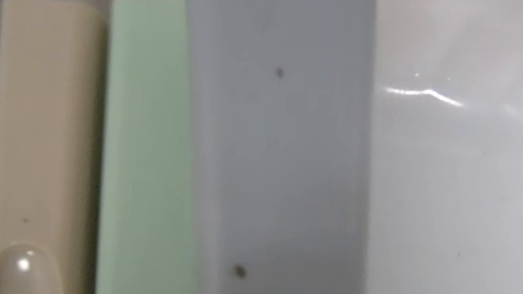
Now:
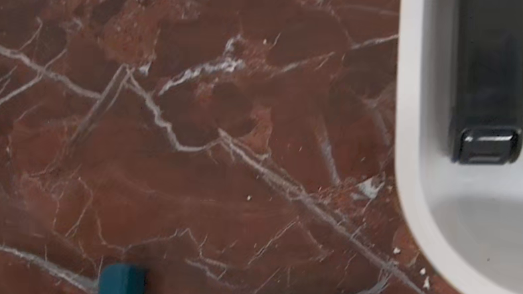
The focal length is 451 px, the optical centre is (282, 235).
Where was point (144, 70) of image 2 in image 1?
out of view
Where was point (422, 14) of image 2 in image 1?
out of view
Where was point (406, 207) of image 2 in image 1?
out of view
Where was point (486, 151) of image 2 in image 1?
out of view
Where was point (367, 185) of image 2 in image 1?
out of view
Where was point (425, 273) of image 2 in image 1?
out of view
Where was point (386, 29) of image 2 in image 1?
out of view
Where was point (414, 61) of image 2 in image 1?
out of view
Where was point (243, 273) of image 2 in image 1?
out of view
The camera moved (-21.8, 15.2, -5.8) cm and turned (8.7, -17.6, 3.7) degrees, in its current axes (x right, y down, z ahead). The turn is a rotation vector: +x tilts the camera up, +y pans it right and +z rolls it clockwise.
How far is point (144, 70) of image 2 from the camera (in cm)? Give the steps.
Same point in image 1: out of view, so can't triangulate
Estimated depth ≈ 27.6 cm
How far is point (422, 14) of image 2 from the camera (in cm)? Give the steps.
Same point in image 1: out of view, so can't triangulate
Estimated depth ≈ 16.0 cm
